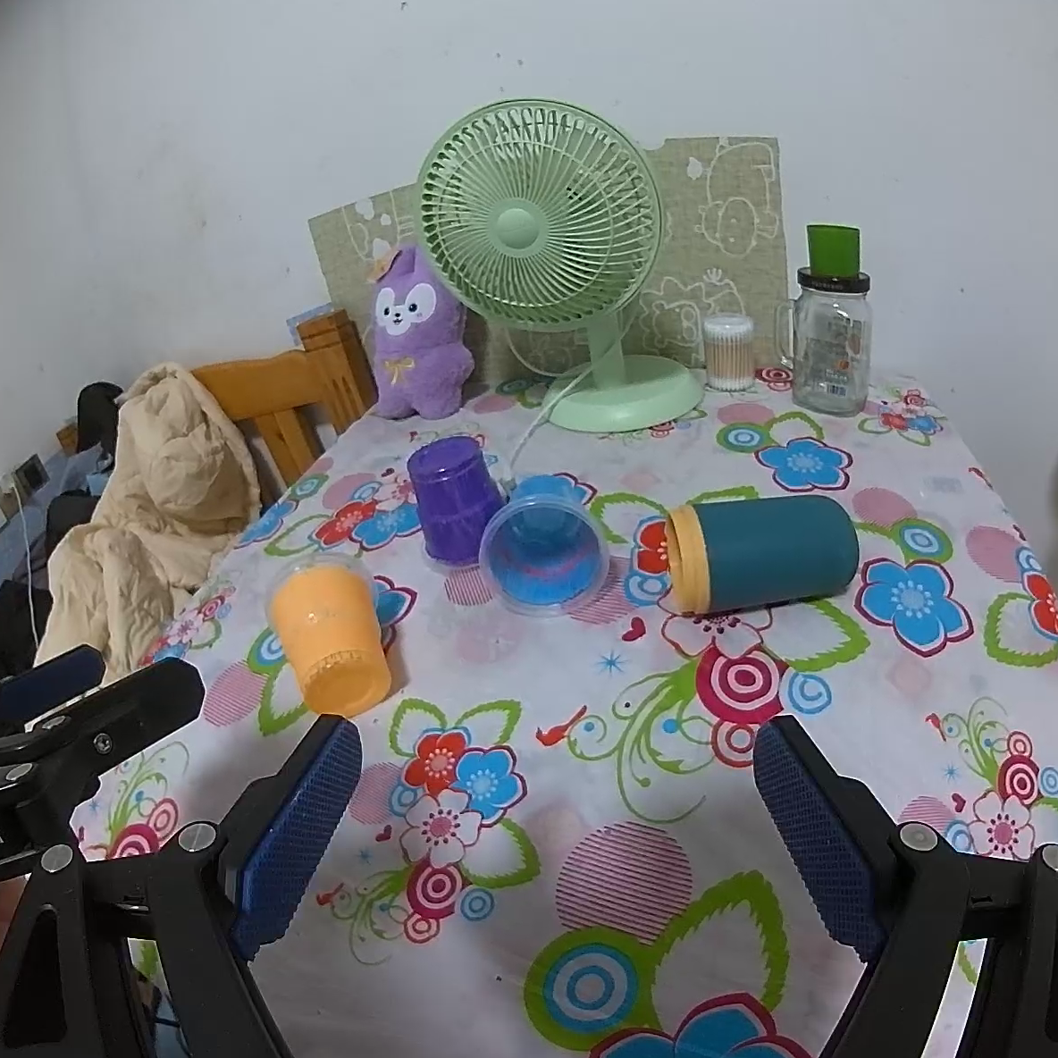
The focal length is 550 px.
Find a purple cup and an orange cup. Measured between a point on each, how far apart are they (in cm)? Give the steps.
Purple cup: at (458, 496), depth ≈ 36.3 cm
Orange cup: at (324, 604), depth ≈ 29.8 cm
Difference across the image ≈ 9.7 cm
Depth difference = 36.3 − 29.8 = 6.5 cm
Distance = √(difference across the image² + depth difference²) = √(9.7² + 6.5²) = 11.7 cm
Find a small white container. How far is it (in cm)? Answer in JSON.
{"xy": [726, 334], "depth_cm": 52.0}
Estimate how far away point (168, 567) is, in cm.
62.7
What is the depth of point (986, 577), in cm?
29.1
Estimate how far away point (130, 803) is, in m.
0.270
